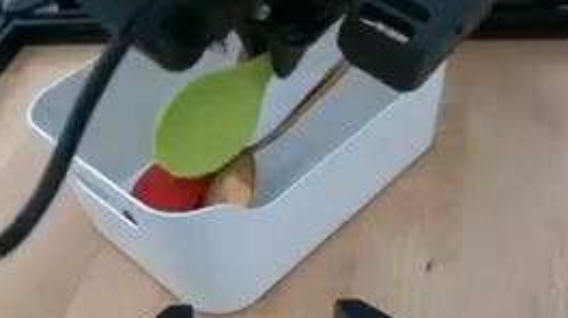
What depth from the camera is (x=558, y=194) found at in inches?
14.43

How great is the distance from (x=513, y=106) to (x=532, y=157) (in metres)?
0.044

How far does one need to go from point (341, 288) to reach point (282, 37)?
12.4 centimetres

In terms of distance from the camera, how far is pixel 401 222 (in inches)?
14.34

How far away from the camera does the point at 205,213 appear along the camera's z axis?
0.277 metres

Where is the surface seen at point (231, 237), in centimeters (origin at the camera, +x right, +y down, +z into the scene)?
(-2.3, 3.3, 29.3)

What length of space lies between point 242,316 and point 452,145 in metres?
0.156

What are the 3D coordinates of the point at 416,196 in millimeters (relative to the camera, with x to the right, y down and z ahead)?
(68, 20, 377)

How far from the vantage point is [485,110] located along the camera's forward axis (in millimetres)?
420

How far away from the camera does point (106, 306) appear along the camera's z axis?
34.6cm

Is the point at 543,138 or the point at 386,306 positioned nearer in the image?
the point at 386,306

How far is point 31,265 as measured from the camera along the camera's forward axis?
0.373m

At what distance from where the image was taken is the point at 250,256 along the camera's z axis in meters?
0.310

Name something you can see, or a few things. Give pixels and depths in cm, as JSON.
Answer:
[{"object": "red utensil", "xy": [171, 188], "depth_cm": 35.8}, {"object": "green spoon", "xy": [209, 117], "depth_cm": 33.1}]

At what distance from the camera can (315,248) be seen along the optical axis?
35.6cm

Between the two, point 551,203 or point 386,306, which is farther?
point 551,203

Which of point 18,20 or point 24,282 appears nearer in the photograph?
point 24,282

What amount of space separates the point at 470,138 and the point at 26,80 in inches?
12.59
